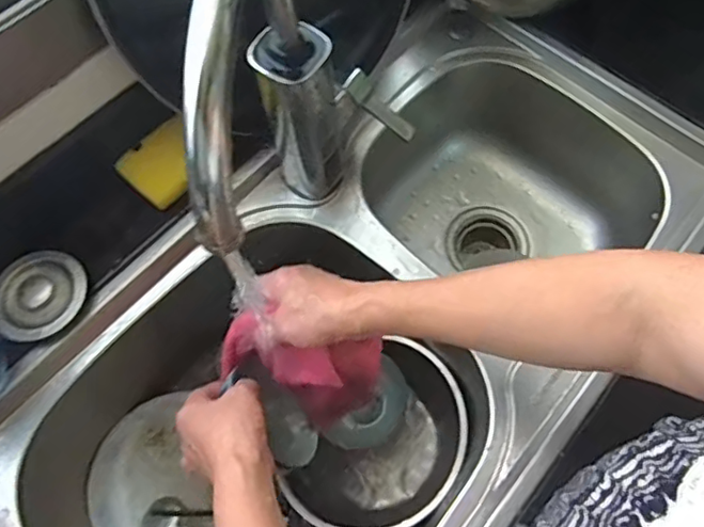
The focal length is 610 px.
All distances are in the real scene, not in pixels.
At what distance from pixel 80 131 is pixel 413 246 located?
42.2 centimetres

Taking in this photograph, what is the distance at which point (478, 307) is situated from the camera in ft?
1.389

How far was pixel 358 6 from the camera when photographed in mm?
636

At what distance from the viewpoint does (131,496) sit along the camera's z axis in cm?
69.7

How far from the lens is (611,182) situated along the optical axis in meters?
0.739

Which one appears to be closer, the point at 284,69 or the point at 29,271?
the point at 284,69

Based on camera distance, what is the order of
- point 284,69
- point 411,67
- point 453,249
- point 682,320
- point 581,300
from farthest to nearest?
point 453,249 > point 411,67 > point 284,69 > point 581,300 > point 682,320

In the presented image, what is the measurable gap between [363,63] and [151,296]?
1.099 ft

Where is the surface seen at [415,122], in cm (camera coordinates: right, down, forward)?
(8.9, -20.0, 83.2)

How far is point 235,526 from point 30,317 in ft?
0.946

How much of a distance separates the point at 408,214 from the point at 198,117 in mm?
577

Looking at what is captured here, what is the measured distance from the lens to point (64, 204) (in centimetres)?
59.7

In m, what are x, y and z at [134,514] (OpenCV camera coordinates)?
(-0.228, 0.261, 0.689)

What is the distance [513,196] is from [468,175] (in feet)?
0.224

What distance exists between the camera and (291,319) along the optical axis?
504 millimetres

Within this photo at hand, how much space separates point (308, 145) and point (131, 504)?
434 mm

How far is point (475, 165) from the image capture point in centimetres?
84.0

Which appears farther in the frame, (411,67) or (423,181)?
(423,181)

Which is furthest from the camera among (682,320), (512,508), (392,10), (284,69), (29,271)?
(392,10)

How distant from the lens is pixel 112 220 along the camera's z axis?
0.612 meters

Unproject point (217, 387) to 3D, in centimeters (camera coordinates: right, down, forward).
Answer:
(-12.4, 11.3, 59.3)

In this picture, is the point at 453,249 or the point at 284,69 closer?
the point at 284,69

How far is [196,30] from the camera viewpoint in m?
0.272
